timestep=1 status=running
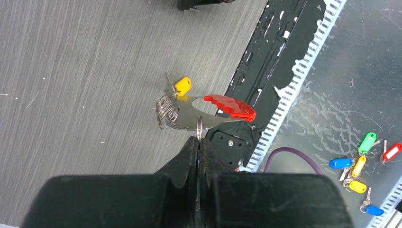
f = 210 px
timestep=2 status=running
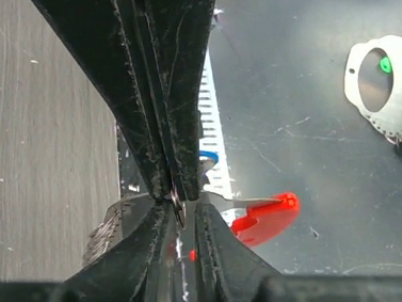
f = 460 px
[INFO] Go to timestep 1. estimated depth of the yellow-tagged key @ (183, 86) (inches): 13
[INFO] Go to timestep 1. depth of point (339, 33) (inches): 14
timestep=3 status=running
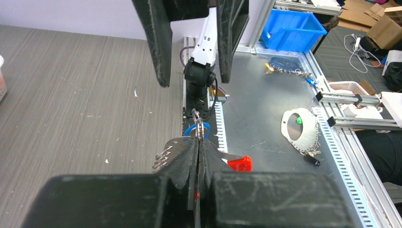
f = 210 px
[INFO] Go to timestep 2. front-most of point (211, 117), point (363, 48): point (211, 117)
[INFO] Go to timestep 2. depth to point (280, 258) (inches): 21
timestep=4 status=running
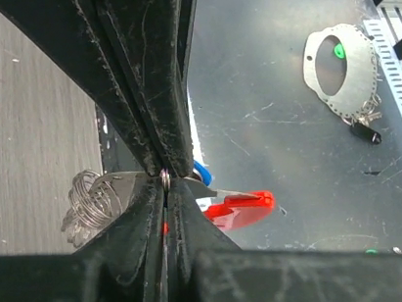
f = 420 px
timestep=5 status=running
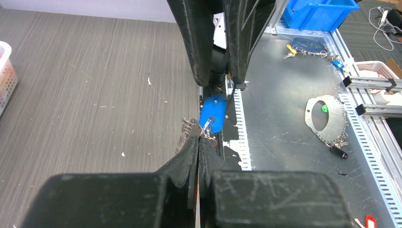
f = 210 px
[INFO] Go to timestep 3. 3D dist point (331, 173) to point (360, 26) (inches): 145
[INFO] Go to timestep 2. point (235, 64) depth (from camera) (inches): 25
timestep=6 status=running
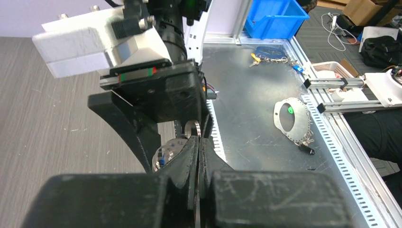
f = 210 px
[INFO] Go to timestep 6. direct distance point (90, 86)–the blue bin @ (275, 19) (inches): 29
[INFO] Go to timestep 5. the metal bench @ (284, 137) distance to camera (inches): 22
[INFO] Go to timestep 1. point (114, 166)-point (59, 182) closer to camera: point (59, 182)
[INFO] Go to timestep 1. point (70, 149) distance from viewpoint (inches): 14
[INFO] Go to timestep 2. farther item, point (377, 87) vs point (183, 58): point (377, 87)
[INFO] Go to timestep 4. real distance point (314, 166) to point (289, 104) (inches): 4
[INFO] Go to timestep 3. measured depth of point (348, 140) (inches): 27
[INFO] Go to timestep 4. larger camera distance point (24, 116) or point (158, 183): point (24, 116)
